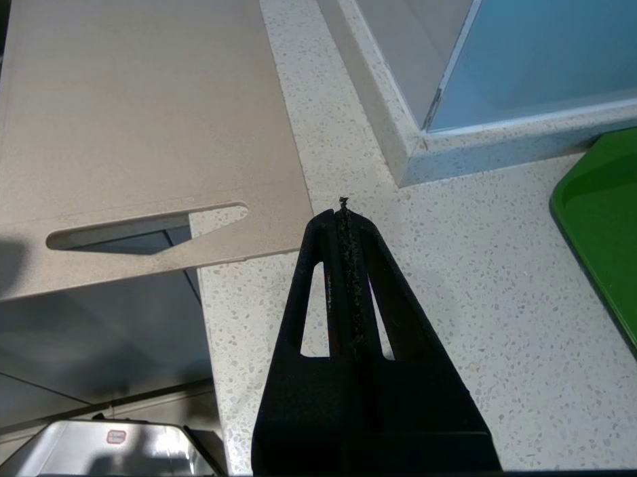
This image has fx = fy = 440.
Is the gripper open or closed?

The gripper is closed, with its fingertips together.

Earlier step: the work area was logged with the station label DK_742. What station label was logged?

DK_742

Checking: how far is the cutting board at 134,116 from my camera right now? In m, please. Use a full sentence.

Seen from the camera, the cutting board at 134,116 lies at a depth of 0.390 m.

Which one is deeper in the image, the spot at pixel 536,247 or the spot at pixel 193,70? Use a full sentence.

Of the spot at pixel 193,70 and the spot at pixel 536,247, the more distant from the viewpoint is the spot at pixel 193,70.

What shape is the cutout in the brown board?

It is a long, narrow slot with rounded ends.

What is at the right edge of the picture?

It is a green tray-like object with a raised rim.

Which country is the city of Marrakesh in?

Marrakesh is in Morocco.

